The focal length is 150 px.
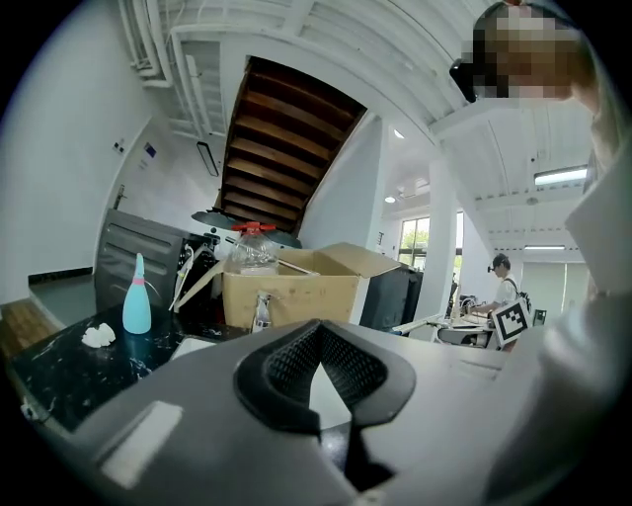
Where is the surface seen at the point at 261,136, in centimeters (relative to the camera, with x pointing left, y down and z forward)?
(62.3, -126.4, 135.7)

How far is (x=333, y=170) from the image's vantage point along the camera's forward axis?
6.214ft

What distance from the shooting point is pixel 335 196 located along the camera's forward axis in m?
1.628

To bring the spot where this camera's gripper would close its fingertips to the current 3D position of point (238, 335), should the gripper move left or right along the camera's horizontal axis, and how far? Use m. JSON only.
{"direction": "left", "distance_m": 0.269}

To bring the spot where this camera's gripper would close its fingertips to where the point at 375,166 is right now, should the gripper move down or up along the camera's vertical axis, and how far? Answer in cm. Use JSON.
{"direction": "up", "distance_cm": 72.9}

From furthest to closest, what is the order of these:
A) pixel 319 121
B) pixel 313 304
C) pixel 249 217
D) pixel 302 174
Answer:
pixel 249 217 → pixel 302 174 → pixel 319 121 → pixel 313 304

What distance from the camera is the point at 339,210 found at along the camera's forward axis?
144.6cm

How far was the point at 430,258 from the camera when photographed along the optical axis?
4.163 ft

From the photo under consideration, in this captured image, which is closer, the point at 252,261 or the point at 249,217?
the point at 252,261

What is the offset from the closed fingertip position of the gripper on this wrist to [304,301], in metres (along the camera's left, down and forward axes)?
(0.057, 0.142, 0.442)

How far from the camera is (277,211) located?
2195mm

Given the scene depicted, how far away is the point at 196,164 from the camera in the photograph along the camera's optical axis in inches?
86.33

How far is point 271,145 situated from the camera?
1484mm

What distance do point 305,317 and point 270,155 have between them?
1.737 meters

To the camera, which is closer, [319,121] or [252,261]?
[252,261]

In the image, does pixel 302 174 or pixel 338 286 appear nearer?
pixel 338 286

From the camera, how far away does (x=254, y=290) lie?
0.492m

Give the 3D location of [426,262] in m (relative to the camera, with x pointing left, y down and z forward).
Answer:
(-1.085, 0.115, 1.299)

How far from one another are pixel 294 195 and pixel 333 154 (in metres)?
0.790

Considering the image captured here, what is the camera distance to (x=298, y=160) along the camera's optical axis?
1.642m

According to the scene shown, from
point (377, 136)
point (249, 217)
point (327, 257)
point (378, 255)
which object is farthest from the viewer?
point (249, 217)

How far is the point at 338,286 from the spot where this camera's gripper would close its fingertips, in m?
0.490

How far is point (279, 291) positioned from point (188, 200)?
3.213 metres

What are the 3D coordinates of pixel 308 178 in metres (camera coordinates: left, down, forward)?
(0.116, -0.938, 1.811)

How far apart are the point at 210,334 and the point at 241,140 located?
1.889 metres

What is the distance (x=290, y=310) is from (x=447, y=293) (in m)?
1.441

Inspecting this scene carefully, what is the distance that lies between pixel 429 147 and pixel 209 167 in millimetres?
3504
